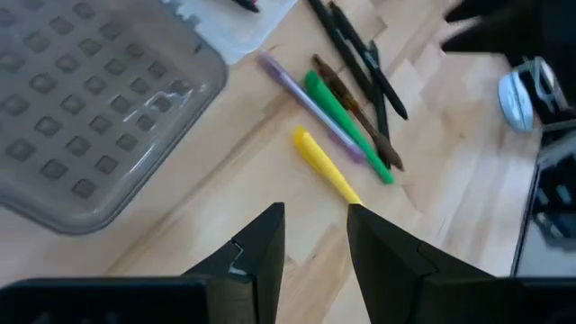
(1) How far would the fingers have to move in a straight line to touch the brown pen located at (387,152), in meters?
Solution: 0.198 m
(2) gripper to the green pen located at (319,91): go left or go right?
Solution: Right
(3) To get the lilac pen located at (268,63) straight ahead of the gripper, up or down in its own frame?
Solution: Up
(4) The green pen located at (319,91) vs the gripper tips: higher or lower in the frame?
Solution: Higher
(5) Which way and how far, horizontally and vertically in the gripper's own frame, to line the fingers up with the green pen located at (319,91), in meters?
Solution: 0.015 m to the right, then 0.028 m up
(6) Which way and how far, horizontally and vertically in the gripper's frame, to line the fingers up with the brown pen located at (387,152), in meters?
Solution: 0.084 m to the right, then 0.031 m down
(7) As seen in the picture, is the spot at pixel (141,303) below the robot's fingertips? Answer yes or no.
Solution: Yes
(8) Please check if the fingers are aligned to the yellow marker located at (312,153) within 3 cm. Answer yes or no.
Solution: Yes
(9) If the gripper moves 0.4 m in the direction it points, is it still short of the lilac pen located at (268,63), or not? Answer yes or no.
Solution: No
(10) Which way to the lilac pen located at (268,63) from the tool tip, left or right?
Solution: Left
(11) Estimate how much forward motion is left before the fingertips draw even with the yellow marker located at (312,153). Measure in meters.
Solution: 0.134 m
